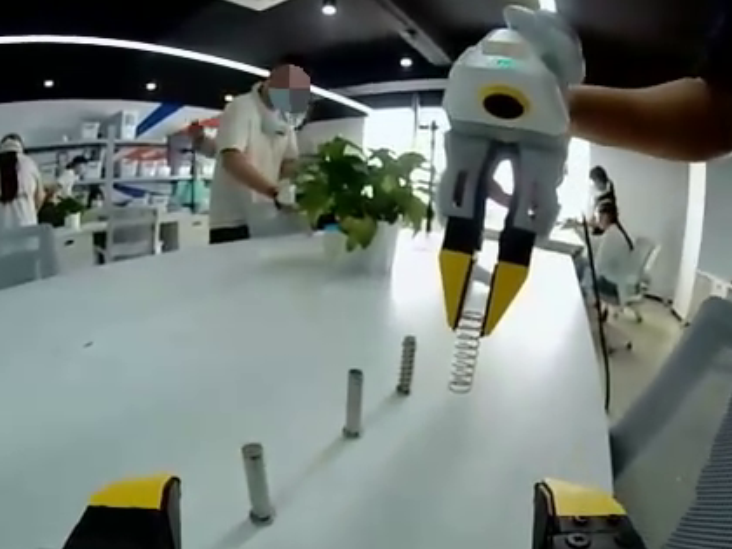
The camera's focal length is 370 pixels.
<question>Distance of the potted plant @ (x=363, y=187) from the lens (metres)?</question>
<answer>Roughly 0.831 metres</answer>
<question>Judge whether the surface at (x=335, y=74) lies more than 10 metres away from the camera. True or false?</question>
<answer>False</answer>
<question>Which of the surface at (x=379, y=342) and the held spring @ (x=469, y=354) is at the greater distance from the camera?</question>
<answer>The surface at (x=379, y=342)</answer>
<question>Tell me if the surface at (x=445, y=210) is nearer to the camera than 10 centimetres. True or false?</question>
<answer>False</answer>
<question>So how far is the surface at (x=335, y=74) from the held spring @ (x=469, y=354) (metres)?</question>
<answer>Roughly 5.598 metres</answer>
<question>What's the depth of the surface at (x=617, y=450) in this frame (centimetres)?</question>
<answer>Roughly 26.2 centimetres</answer>
